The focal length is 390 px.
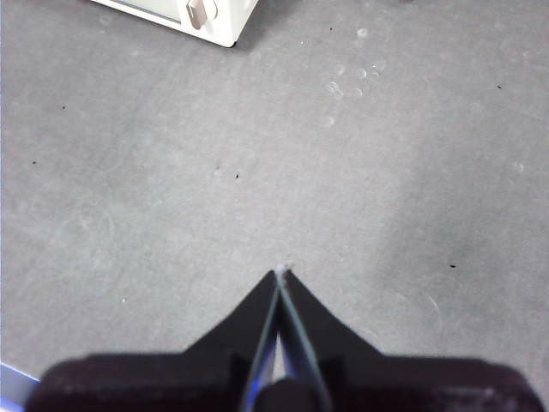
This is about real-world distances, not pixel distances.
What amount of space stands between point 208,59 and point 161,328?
316mm

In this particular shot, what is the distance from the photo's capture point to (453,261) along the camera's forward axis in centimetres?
40.8

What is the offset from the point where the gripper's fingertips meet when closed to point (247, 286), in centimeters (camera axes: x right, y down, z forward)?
(-3.4, 5.6, 25.5)

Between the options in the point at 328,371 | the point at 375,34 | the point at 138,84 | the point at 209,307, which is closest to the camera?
the point at 328,371

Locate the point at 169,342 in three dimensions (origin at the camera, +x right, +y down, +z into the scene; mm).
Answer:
(-106, 130, 368)

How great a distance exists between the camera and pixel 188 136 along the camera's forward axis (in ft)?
1.45

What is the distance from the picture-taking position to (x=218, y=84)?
0.47 meters

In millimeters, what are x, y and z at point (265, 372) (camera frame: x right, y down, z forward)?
(-4, 43, 99)

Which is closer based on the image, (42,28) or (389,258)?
(389,258)

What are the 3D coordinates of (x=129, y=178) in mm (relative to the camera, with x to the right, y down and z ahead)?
(-165, -29, 420)

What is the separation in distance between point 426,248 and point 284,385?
36.2 centimetres

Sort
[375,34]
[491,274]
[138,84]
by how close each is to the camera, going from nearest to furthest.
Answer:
[491,274] < [138,84] < [375,34]

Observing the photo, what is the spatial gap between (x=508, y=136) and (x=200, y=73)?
1.234 ft

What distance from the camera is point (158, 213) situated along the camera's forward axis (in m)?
0.41

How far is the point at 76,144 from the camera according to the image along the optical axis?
429 millimetres

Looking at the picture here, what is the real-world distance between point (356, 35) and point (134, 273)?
394 mm

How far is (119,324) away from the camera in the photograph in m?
0.37

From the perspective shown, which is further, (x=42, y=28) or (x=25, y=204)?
(x=42, y=28)

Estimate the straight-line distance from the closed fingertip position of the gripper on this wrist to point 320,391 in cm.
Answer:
6.2

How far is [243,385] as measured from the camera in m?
0.07

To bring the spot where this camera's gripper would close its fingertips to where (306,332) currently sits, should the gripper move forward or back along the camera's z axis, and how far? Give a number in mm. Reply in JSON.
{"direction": "back", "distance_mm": 46}

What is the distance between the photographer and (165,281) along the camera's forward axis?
1.265 ft

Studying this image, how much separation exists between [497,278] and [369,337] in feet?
0.49

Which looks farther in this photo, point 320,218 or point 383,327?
point 320,218

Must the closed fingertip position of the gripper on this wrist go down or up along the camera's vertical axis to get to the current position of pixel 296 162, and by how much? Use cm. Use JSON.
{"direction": "up", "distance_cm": 7.4}

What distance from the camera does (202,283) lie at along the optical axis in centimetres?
38.7

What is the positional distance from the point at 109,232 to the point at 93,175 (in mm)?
68
